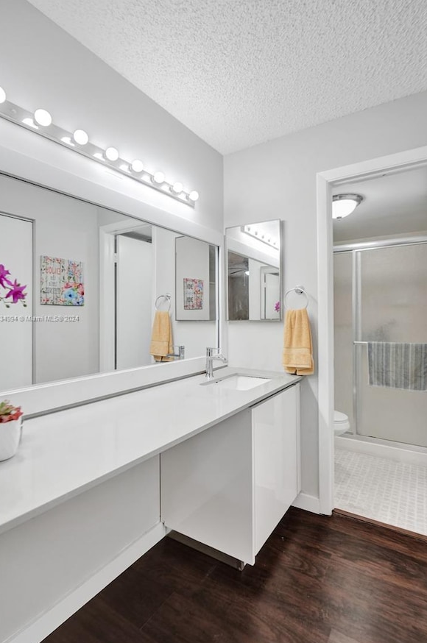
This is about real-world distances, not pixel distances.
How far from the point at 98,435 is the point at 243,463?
716 millimetres

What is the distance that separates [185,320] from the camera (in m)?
2.09

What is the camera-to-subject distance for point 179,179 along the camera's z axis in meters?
2.03

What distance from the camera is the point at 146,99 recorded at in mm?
1788

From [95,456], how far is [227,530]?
3.20 ft

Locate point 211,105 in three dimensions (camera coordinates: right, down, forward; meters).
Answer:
(-0.01, -1.24, 1.88)

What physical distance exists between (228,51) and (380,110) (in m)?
0.96

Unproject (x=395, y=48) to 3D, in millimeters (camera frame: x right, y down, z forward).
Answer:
(823, -1232, 1460)

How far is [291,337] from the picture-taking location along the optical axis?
6.77 ft

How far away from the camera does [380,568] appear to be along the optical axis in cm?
159

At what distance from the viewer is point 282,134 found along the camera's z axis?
2.16 m

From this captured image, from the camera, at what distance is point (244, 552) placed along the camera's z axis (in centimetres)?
154

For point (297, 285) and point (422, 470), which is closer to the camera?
point (297, 285)

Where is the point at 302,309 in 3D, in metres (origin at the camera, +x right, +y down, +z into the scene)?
(0.55, -0.08, 2.02)

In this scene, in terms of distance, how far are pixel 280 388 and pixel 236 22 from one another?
1663 mm

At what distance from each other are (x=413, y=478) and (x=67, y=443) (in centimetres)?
255

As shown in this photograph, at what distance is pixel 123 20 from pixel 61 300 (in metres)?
1.18

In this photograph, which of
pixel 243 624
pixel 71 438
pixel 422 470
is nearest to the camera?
pixel 71 438

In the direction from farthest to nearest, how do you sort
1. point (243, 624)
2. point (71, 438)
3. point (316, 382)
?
point (316, 382) → point (243, 624) → point (71, 438)

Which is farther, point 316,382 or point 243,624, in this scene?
point 316,382

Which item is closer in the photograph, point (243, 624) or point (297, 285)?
point (243, 624)

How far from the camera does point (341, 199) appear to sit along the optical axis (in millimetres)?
2468

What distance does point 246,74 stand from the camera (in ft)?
5.37
